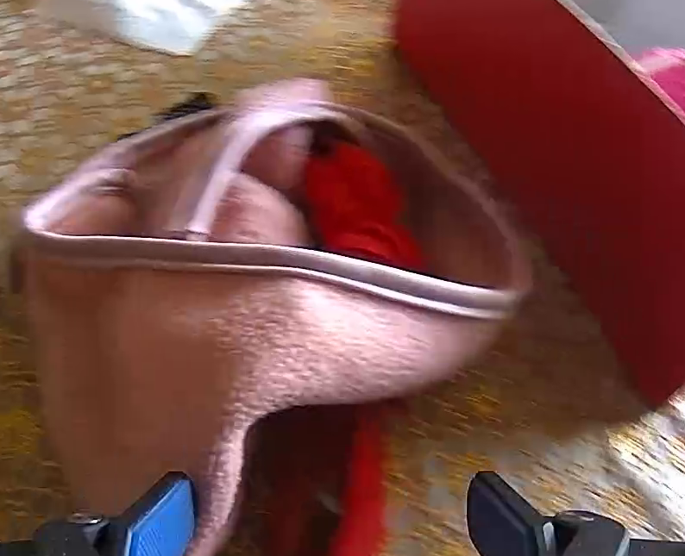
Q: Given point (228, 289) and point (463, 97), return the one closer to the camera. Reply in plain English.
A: Weighing point (228, 289) against point (463, 97) for camera distance, the nearer is point (228, 289).
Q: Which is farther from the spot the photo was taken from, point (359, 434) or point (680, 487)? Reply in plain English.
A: Comparing how far point (359, 434) and point (680, 487) are from the camera, the farther is point (680, 487).
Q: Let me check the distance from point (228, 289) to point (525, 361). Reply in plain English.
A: The distance from point (228, 289) to point (525, 361) is 152 mm.
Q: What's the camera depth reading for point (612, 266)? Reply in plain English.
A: The distance from the camera to point (612, 266) is 271 mm.
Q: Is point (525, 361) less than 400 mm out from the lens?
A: yep
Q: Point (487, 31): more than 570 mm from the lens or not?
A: nope
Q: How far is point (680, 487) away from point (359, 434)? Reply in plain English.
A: The distance from point (680, 487) to point (359, 434) is 154 mm.
